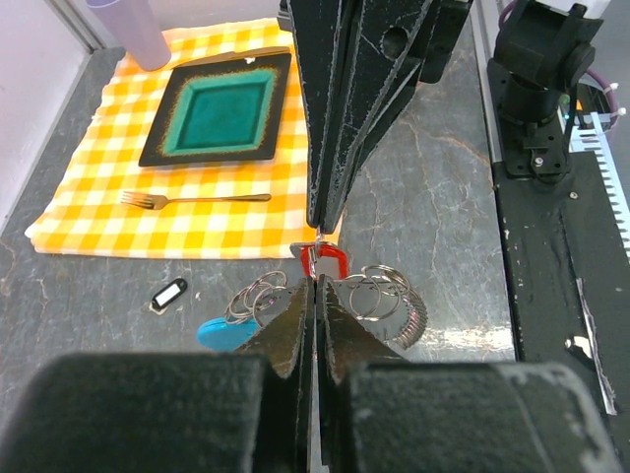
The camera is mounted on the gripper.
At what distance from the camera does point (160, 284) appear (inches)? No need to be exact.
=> I'd estimate 19 in.
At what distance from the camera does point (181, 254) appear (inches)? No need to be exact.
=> I'd estimate 19 in.
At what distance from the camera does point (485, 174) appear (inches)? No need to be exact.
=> I'd estimate 18 in.
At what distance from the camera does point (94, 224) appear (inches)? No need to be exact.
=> I'd estimate 21 in.
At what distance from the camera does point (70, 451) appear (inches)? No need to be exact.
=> I'd estimate 1 in.
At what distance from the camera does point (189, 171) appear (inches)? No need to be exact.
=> I'd estimate 22 in.
